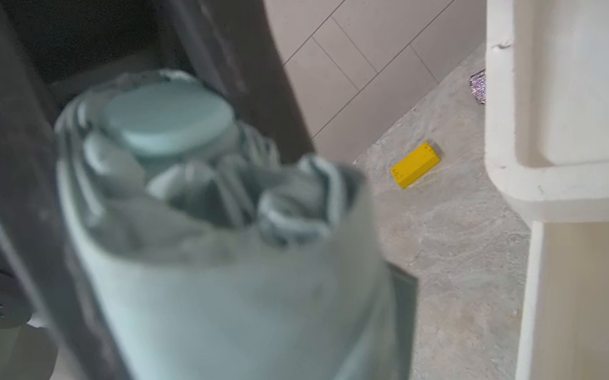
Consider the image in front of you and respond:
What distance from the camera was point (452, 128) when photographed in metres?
0.610

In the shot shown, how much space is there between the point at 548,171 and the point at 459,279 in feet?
1.014

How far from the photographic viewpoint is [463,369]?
454 mm

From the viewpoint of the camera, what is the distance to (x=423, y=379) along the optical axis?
0.475m

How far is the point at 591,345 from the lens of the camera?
26.1 centimetres

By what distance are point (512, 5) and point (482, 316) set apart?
30.8 cm

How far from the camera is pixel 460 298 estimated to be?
490 mm

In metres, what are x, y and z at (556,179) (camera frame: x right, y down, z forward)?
(0.112, -0.005, 0.209)

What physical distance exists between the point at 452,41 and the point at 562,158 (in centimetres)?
50.3

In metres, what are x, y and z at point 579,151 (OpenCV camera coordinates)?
(0.132, -0.018, 0.224)

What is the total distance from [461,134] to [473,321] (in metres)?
0.234

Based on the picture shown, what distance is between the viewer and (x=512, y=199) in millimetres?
220

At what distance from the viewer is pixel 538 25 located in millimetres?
265

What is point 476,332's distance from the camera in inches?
18.27

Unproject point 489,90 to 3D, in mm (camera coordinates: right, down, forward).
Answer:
(98, -51, 242)

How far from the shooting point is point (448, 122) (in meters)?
0.619

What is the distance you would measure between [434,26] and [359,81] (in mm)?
132
